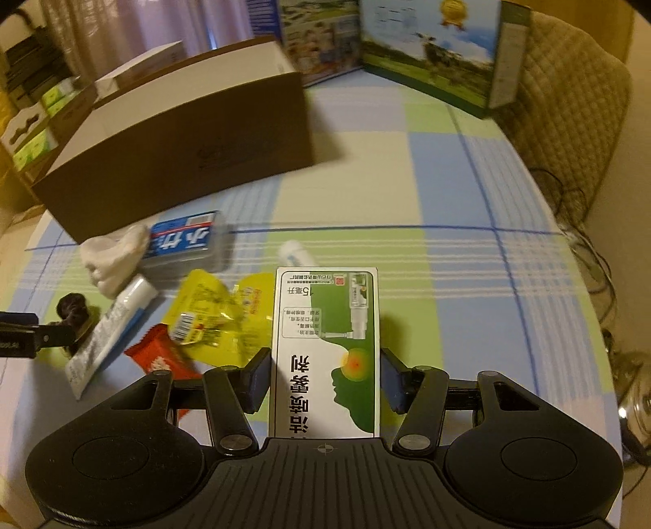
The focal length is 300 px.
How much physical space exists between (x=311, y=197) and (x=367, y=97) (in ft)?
0.861

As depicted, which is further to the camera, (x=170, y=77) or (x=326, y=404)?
(x=170, y=77)

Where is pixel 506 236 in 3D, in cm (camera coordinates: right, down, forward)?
(17.6, -4.3, 25.5)

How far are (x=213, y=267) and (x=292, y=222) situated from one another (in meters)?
0.086

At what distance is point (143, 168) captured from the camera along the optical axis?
26.6 cm

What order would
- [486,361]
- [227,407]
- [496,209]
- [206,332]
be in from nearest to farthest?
[227,407]
[486,361]
[206,332]
[496,209]

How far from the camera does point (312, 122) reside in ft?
1.285

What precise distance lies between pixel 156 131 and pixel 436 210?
288 millimetres

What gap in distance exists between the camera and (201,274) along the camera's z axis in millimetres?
251

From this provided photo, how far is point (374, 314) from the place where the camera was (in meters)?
0.138

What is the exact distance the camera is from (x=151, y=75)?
351 mm

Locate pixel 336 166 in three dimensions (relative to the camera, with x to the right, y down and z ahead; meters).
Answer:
(0.013, -0.131, 0.329)

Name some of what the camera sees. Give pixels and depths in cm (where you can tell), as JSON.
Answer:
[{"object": "green-and-white spray medicine box", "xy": [326, 346], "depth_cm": 13.4}, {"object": "quilted chair", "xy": [570, 102]}]

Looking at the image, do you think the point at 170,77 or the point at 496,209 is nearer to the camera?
the point at 496,209

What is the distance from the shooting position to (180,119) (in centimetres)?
23.7

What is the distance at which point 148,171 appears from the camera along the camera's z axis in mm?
272

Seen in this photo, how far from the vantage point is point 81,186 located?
0.248 metres

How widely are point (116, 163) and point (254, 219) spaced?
0.549 feet
